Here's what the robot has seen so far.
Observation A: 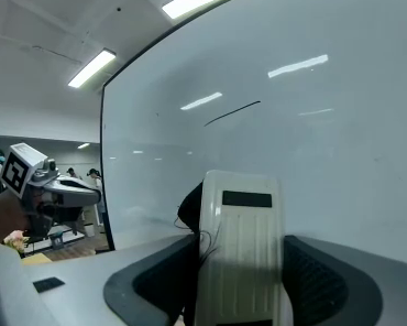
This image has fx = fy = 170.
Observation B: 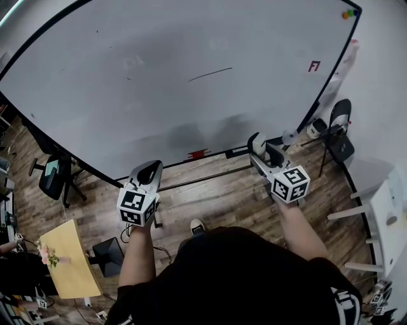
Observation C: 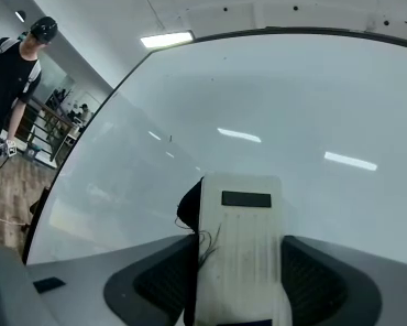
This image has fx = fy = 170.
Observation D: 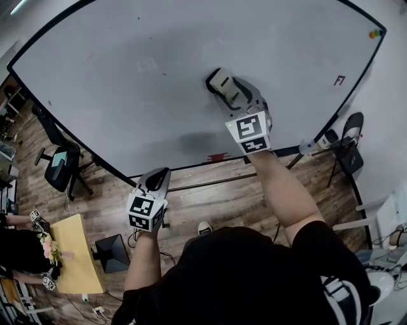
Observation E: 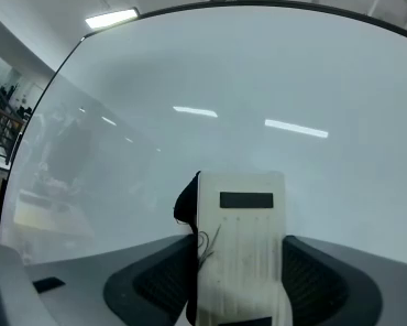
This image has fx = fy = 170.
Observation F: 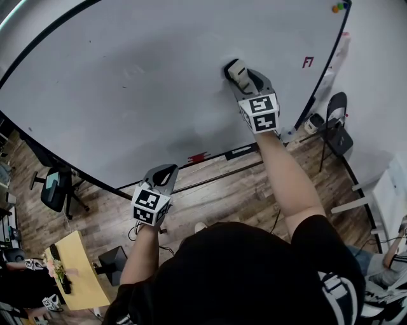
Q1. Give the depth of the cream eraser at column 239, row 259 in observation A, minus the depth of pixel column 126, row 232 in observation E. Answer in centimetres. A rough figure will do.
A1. -8 centimeters

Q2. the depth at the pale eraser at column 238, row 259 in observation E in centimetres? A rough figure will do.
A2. 9 centimeters

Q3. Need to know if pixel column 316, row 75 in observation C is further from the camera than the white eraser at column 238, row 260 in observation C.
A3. yes

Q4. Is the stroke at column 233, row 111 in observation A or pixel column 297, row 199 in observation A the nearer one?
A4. pixel column 297, row 199 in observation A

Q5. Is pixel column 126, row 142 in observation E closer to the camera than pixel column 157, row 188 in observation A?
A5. yes

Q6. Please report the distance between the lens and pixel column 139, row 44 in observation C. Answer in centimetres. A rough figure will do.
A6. 361 centimeters

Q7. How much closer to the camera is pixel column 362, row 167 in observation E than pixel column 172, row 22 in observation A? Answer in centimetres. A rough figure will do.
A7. 229 centimeters

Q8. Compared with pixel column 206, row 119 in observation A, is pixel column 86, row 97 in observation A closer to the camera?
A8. no

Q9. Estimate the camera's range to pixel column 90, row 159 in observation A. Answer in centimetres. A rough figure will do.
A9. 548 centimeters

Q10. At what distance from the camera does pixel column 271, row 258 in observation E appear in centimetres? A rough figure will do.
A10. 8 centimeters

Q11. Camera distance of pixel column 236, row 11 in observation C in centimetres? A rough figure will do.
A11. 197 centimeters

